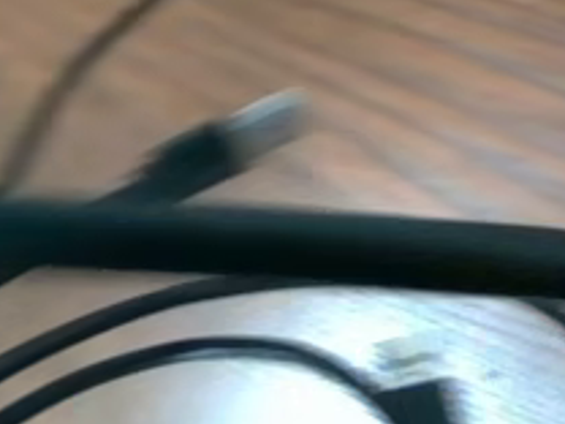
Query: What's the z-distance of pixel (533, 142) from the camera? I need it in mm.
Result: 295 millimetres
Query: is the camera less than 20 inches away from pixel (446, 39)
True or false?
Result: true
